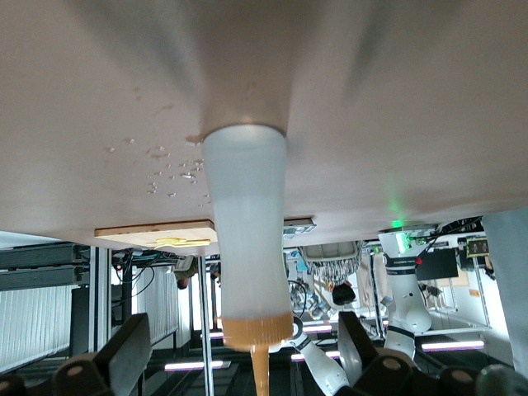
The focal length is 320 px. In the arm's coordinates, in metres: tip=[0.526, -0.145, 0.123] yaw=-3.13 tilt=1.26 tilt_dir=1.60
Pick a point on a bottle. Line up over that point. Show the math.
Bottle: pixel (246, 239)
Where the gripper would land: (232, 85)
Offset right in the picture: about 0.000 m
Offset up in the picture: about -0.061 m
Picture right, in the arm's axes = (cos(yaw), sin(yaw)) = (cos(-3.13), sin(-3.13)) = (-1.000, -0.012)
Picture up, in the arm's axes = (-sin(yaw), cos(yaw)) = (0.012, -1.000)
Move = offset right * picture right + offset up * picture up = 0.000 * (-1.000, -0.012) + (-0.061) * (0.012, -1.000) = (-0.001, 0.061) m
New position = tip + move = (0.526, -0.145) + (-0.001, 0.061) = (0.525, -0.084) m
Length of the move = sqrt((-0.001)^2 + 0.061^2) = 0.061 m
Already lined up (within 0.02 m)? 0.061 >= 0.02, so no
